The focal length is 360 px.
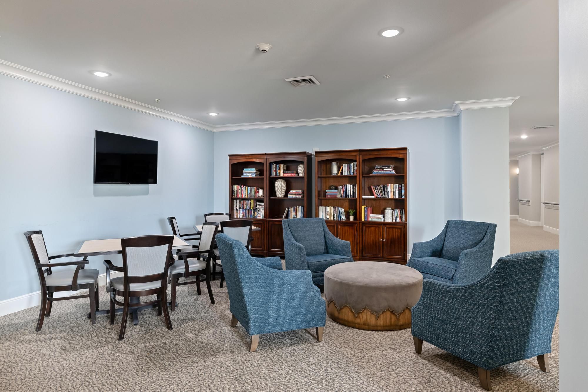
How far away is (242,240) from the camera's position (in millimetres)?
5020

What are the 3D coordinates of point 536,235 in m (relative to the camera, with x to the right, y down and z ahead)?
(7.00, 1.14, 10.45)

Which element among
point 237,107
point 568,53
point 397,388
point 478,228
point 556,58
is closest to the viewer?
point 568,53

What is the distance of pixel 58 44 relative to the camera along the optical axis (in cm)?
341

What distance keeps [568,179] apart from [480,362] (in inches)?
55.3

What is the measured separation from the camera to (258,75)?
433 cm

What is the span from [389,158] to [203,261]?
153 inches

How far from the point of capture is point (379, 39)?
3.30 meters

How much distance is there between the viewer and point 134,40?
3336mm

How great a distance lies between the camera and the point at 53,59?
12.5 ft

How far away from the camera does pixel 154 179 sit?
5.93m

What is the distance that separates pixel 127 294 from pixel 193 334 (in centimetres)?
71

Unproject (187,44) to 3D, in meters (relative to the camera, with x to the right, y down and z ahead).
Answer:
(-1.01, -1.44, 3.44)

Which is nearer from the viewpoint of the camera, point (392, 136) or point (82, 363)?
point (82, 363)

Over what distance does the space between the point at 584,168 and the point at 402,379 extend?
1.85m

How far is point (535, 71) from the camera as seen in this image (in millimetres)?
4164

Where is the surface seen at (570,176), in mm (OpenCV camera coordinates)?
(1260, -87, 1646)

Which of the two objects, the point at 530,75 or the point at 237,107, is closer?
the point at 530,75

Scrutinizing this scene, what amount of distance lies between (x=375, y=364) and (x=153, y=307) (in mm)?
2433

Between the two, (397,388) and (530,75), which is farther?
(530,75)

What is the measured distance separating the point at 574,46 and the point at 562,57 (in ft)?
0.42

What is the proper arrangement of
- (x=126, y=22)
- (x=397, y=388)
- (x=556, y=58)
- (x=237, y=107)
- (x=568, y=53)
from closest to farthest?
(x=568, y=53), (x=397, y=388), (x=126, y=22), (x=556, y=58), (x=237, y=107)

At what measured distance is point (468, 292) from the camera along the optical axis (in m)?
2.44
